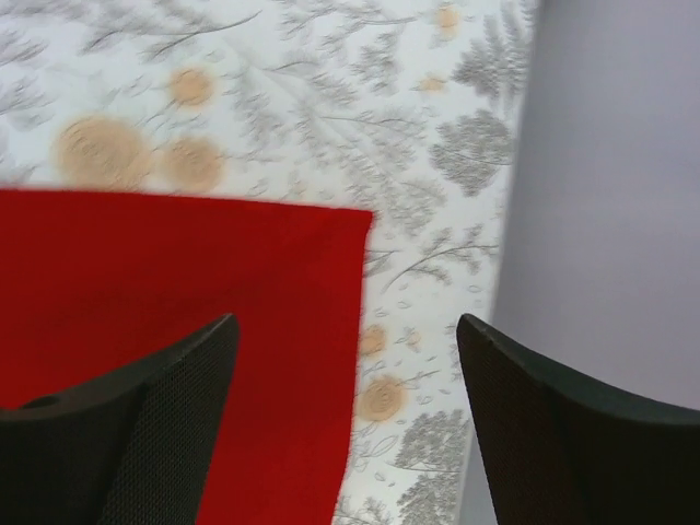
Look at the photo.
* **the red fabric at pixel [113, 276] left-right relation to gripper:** Left
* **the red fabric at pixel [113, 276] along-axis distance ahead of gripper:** 46 mm
